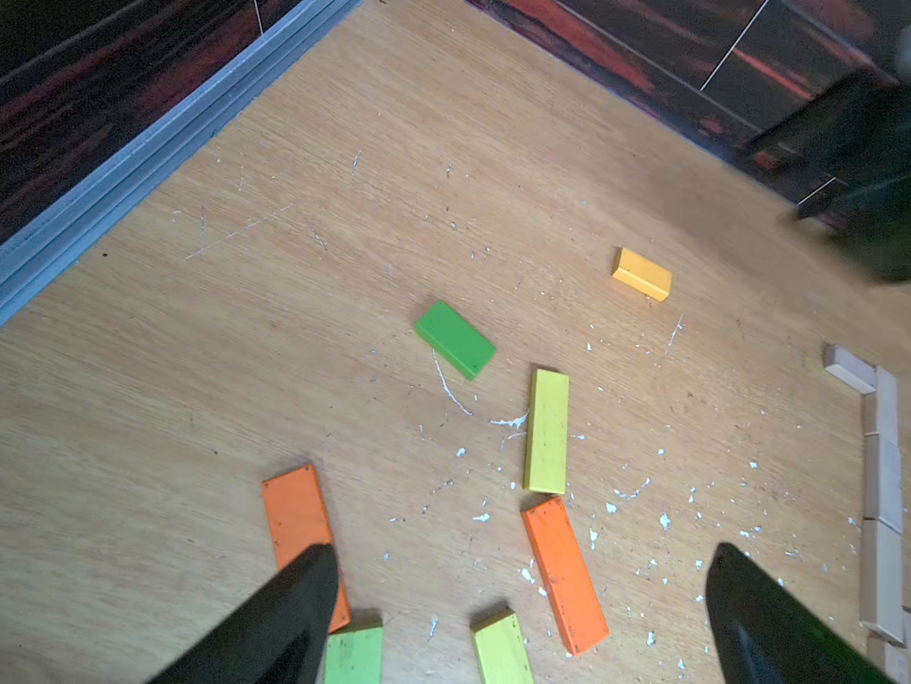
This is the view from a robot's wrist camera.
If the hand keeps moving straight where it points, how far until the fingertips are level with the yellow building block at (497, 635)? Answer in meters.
roughly 0.075 meters

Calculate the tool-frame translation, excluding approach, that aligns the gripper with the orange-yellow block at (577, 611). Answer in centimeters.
right 4.3 centimeters, down 17.6 centimeters

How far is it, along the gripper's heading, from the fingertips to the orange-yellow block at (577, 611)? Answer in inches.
roughly 3.6 inches

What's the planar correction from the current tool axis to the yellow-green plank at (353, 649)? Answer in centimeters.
left 8.9 centimeters, down 15.1 centimeters

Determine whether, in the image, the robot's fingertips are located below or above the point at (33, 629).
above

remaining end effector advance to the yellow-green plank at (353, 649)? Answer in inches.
roughly 2.3 inches

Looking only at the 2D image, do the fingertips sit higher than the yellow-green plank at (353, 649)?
yes

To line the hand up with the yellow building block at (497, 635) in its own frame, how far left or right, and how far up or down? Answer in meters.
left 0.010 meters, down 0.171 meters

